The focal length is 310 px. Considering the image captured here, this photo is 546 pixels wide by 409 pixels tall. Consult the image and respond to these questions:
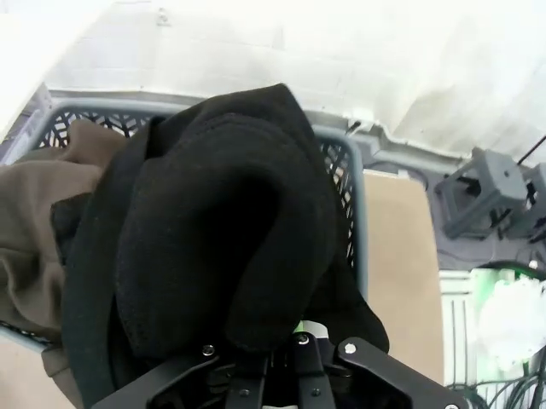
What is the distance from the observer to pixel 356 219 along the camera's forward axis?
231mm

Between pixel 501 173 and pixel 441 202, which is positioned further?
pixel 441 202

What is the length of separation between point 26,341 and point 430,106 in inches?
64.09

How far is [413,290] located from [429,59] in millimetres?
1191

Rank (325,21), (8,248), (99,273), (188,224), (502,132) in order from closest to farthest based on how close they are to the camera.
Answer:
(188,224) < (99,273) < (8,248) < (325,21) < (502,132)

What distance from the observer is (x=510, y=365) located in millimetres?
386

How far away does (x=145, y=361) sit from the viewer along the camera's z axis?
93mm

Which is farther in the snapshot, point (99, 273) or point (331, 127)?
point (331, 127)

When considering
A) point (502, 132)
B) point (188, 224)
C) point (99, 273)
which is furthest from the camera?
point (502, 132)

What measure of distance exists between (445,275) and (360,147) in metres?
1.227

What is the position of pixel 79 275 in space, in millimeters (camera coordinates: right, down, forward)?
(-76, 28, 104)

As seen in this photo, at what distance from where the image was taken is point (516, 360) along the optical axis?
1.231 ft

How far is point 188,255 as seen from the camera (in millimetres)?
83

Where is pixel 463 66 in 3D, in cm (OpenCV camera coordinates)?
(85.8, -62.1, 108.7)

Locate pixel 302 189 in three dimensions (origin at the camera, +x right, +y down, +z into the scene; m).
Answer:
(0.008, -0.004, 0.079)

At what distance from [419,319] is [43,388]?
1.436ft

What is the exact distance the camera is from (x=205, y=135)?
8.2 cm

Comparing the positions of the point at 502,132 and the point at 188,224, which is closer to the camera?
the point at 188,224

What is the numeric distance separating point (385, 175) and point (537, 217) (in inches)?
63.46

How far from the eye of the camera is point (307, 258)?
8.6cm

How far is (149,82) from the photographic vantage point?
1.501m

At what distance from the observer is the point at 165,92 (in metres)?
1.566

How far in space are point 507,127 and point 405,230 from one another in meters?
1.555
